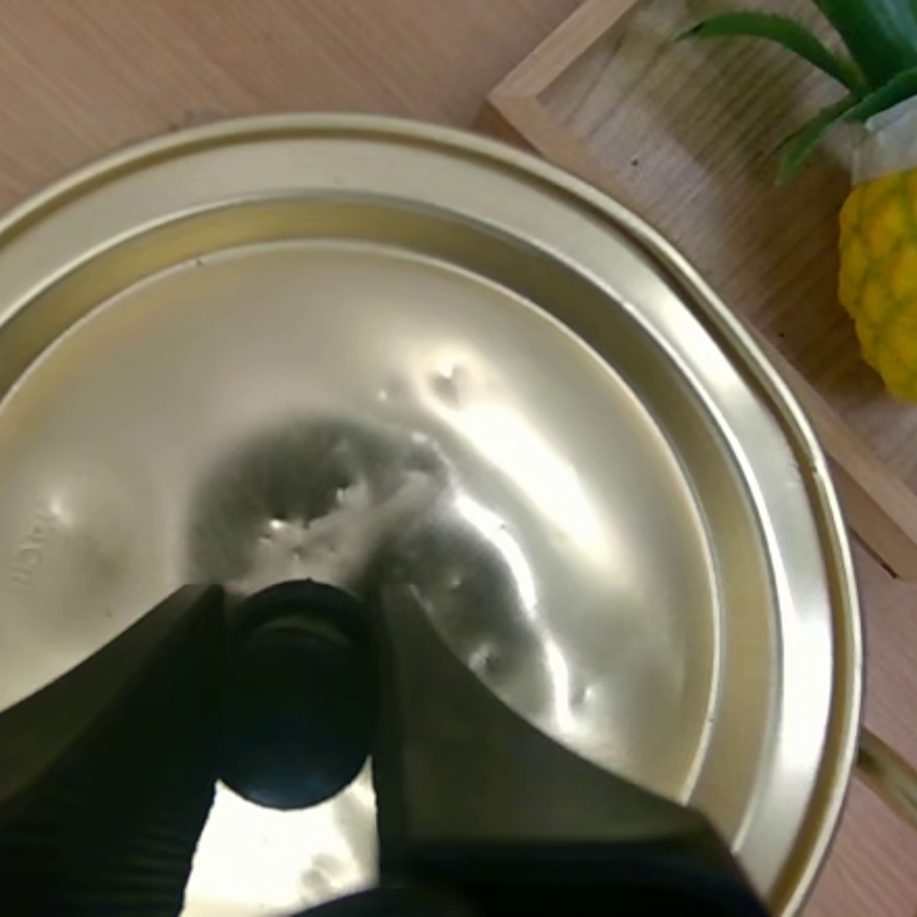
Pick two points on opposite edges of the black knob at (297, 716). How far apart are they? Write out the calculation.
True span ≈ 3.2 cm
Endpoints: (297, 581), (297, 807)
Apparent span = 807 − 581 = 226 px
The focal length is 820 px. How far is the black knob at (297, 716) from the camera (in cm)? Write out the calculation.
Depth = focal length × true span ÷ apparent span = 820 × 3.2 ÷ 226 = 11.6 cm
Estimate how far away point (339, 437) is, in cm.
13.5
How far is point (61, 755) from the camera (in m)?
0.074
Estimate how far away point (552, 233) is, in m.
0.128
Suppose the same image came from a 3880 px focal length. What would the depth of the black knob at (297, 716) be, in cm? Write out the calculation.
Depth = focal length × true span ÷ apparent span = 3880 × 3.2 ÷ 226 = 54.9 cm
